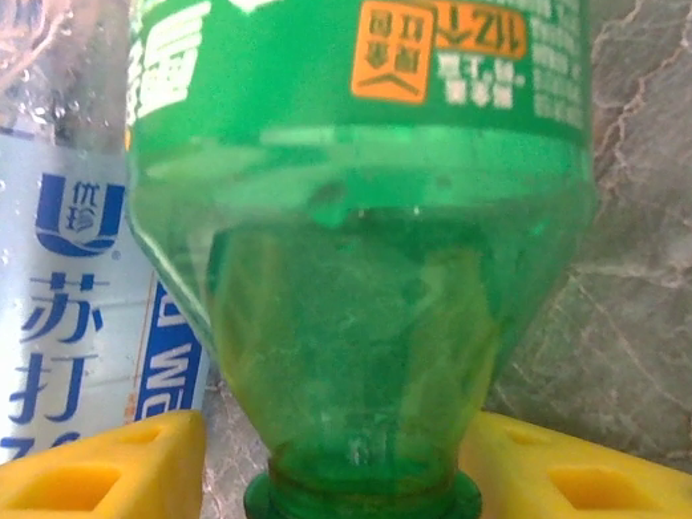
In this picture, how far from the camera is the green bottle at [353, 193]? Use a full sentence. Along the camera's viewing axis, the green bottle at [353, 193] is 0.06 meters out.
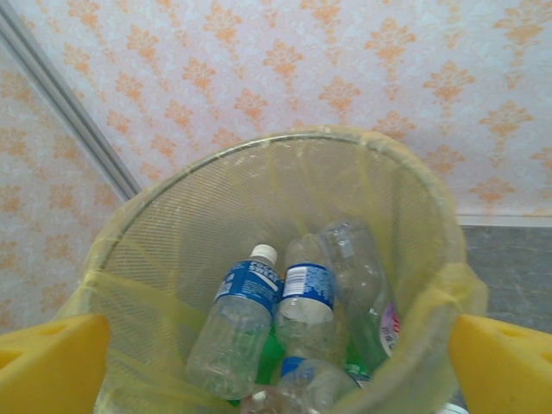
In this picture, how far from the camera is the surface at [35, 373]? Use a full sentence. Along the camera's viewing axis, the surface at [35, 373] is 0.07 meters out.
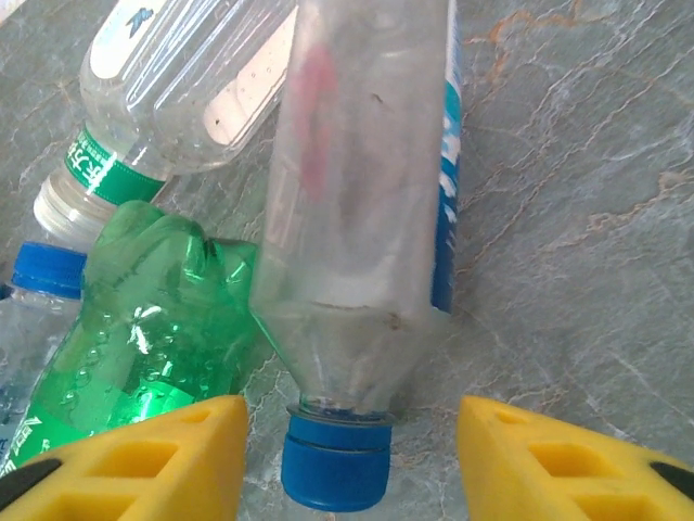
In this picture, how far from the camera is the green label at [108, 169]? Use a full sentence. Along the camera's viewing axis, the green label at [108, 169] is 0.17 meters out.
